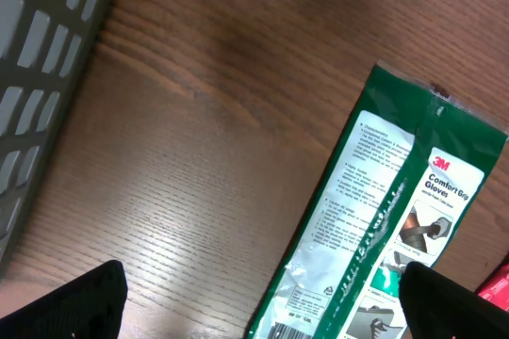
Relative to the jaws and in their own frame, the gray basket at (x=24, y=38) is 4.1 in to the left, 2.6 in up and 3.0 in forward.
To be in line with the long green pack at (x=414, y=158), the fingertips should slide 5.0 in to the right.
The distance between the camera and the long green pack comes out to 10.0 in.
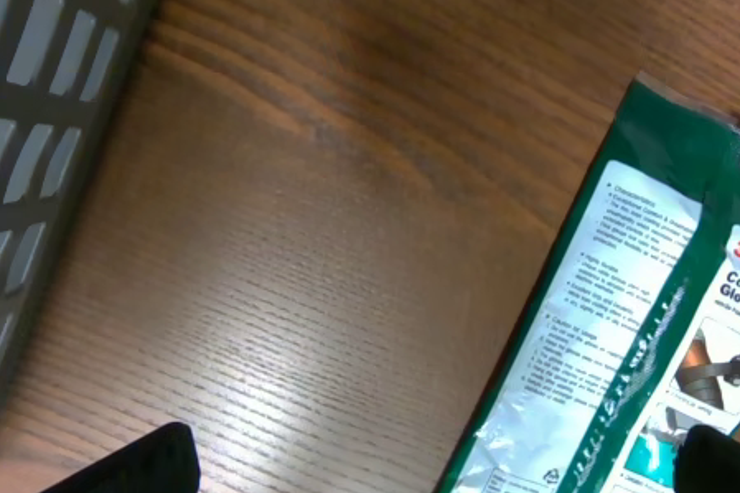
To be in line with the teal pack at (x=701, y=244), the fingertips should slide 5.1 in to the right.
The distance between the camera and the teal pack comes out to 10.0 in.
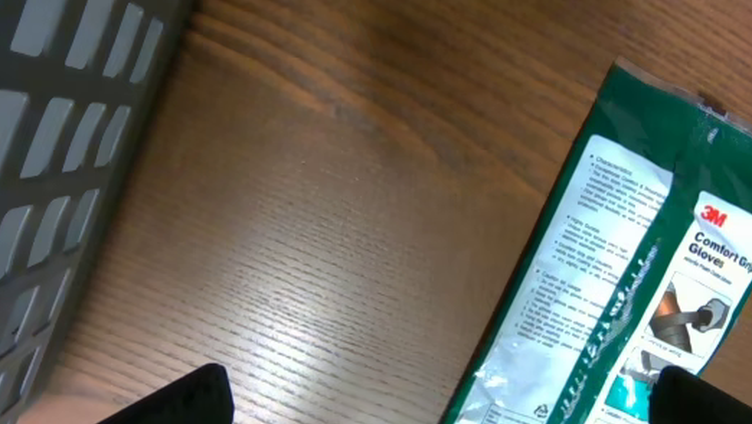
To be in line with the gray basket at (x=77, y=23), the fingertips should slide 4.1 in to the left.
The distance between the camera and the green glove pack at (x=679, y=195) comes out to 10.0 in.
